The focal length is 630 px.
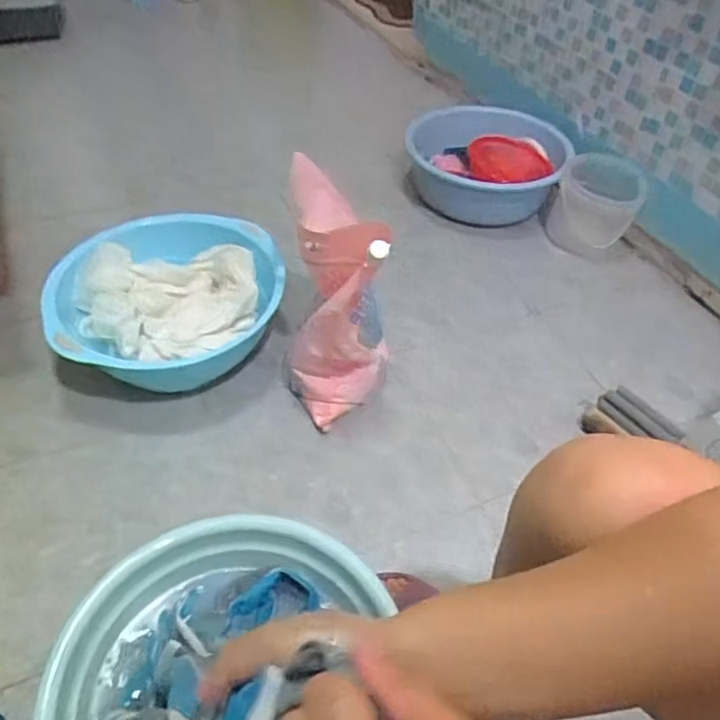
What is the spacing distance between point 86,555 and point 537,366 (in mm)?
746

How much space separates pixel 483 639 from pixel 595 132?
1.285 metres

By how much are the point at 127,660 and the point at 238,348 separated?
0.440m

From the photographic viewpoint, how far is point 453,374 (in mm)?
1045

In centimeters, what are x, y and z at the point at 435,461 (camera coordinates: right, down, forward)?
(10.9, 14.7, 91.9)

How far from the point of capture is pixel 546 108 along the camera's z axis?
4.779 feet

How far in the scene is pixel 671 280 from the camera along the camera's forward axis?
125.0 cm

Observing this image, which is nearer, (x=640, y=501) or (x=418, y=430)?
(x=640, y=501)

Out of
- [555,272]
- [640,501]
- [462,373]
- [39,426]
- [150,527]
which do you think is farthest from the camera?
[555,272]

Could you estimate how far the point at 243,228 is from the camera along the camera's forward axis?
1.094m

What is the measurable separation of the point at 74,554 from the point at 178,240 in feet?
1.807

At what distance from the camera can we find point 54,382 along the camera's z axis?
37.88 inches

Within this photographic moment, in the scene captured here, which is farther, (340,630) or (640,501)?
(640,501)

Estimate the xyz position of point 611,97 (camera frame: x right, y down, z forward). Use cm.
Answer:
(51.0, -53.3, 129.7)

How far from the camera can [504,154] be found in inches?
54.36

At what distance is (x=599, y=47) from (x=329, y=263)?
89.0cm

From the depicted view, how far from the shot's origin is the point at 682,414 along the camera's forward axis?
1.020 m

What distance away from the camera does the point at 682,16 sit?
110.0 cm

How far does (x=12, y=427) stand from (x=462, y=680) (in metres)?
0.836

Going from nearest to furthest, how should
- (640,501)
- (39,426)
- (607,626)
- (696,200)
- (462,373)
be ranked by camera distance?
1. (607,626)
2. (640,501)
3. (39,426)
4. (462,373)
5. (696,200)

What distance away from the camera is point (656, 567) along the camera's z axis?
10.98 inches

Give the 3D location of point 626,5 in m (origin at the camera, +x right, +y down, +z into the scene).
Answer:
(0.501, -0.668, 1.204)

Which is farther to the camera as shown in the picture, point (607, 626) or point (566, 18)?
point (566, 18)
